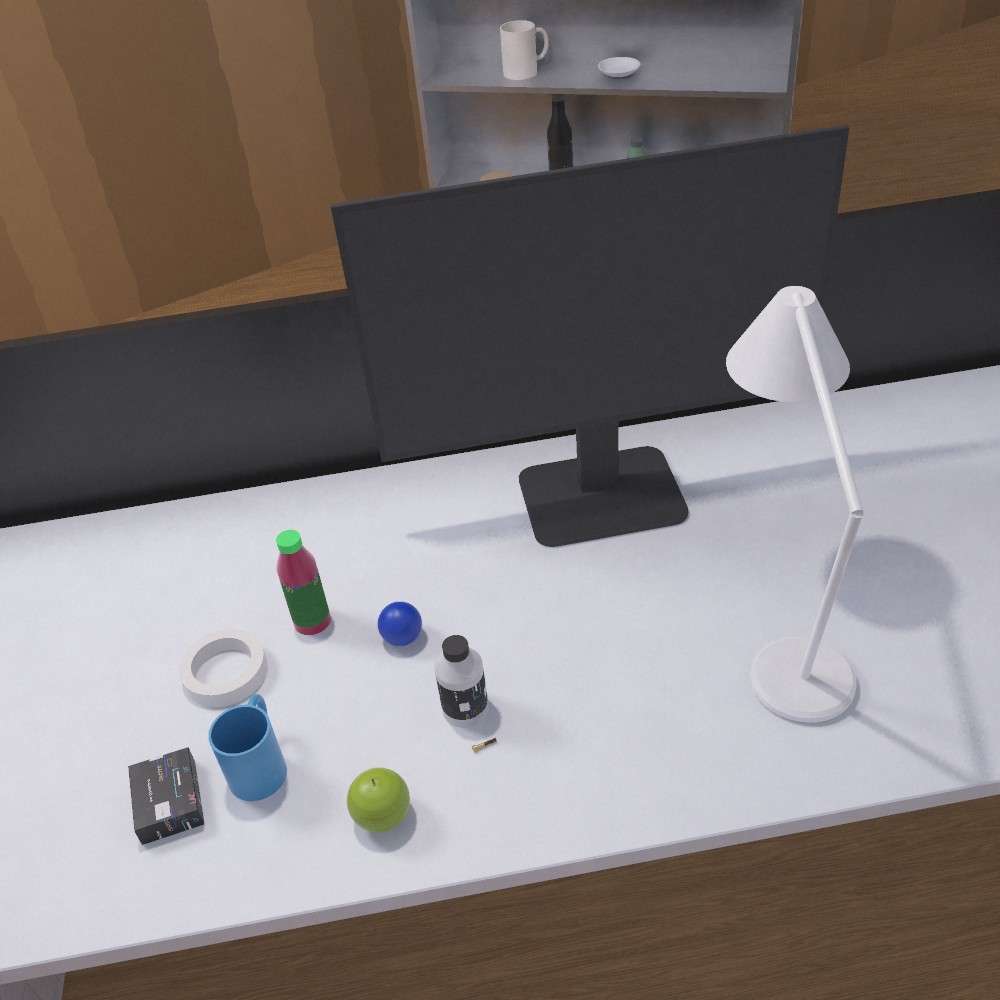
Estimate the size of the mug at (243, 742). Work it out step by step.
Physical size ~ 10.9 cm
Opposite edges: (232, 707), (262, 798)
Size in the image = sqrt((262 - 232)**2 + (798 - 707)**2) = 96 px
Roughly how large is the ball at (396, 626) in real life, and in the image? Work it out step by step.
Physical size ~ 5.5 cm
Opposite edges: (384, 639), (415, 608)
Size in the image = sqrt((415 - 384)**2 + (639 - 608)**2) = 44 px
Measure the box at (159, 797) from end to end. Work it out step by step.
Physical size ~ 7.4 cm
Opposite edges: (132, 806), (198, 785)
Size in the image = sqrt((198 - 132)**2 + (806 - 785)**2) = 69 px
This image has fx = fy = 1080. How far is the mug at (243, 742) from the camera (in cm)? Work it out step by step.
Distance = focal length * physical size / size in the image = 1080 * 10.9 / 96 = 122.6 cm
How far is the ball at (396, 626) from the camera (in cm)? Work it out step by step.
Distance = focal length * physical size / size in the image = 1080 * 5.5 / 44 = 135.0 cm
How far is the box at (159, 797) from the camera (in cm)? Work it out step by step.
Distance = focal length * physical size / size in the image = 1080 * 7.4 / 69 = 115.8 cm
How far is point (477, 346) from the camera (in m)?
1.353
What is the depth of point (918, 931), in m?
1.780
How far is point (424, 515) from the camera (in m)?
1.566
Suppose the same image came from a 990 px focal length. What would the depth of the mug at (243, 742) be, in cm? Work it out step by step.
Distance = focal length * physical size / size in the image = 990 * 10.9 / 96 = 112.4 cm
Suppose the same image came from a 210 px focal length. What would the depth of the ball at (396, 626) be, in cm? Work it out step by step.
Distance = focal length * physical size / size in the image = 210 * 5.5 / 44 = 26.2 cm
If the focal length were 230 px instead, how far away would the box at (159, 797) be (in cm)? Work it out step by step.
Distance = focal length * physical size / size in the image = 230 * 7.4 / 69 = 24.7 cm
